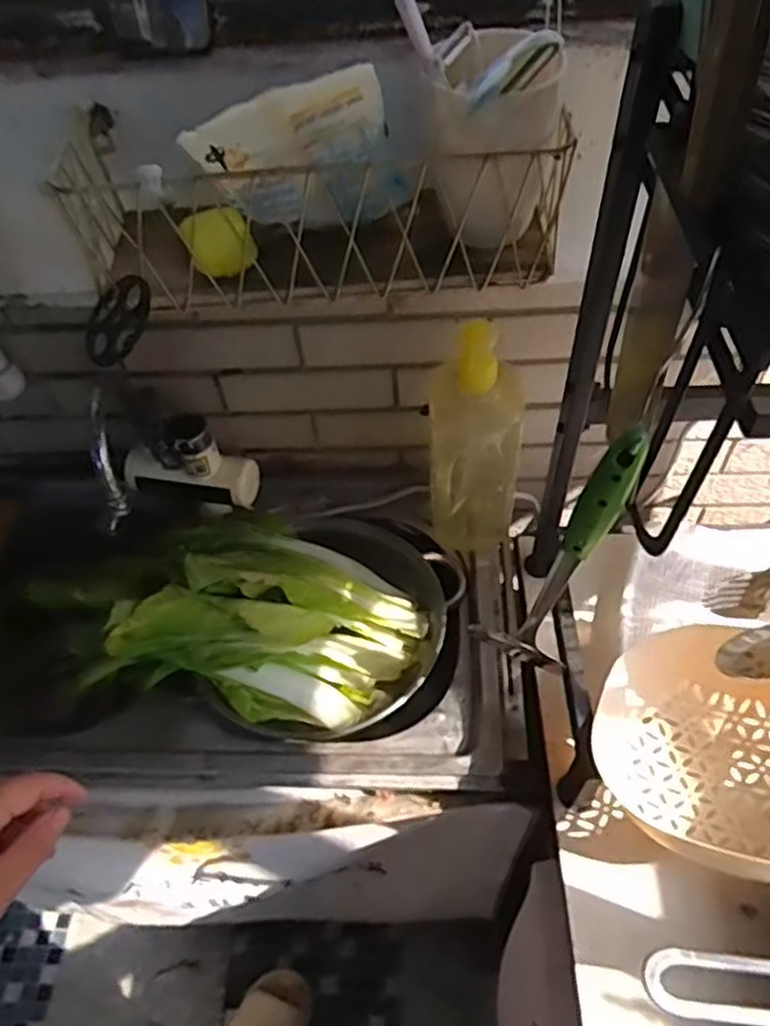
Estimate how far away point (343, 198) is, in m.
0.464
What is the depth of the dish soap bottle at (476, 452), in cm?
74.4
